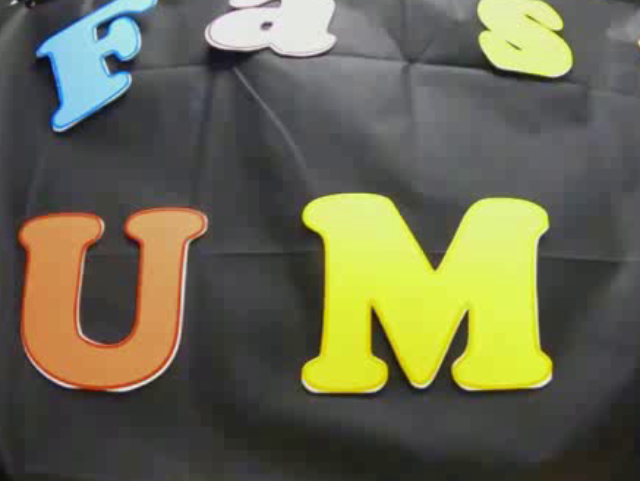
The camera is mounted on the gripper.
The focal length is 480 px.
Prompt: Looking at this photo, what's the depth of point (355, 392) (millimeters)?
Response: Around 565 mm.

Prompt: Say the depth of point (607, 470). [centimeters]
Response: I'd say 51.1 cm.

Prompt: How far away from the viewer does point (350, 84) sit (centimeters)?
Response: Close to 71.7 cm.

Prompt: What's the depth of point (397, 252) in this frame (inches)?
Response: Point (397, 252) sits about 24.4 in away.

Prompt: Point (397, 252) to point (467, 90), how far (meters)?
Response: Just about 0.346 m.

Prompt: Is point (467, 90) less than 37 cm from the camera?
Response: no

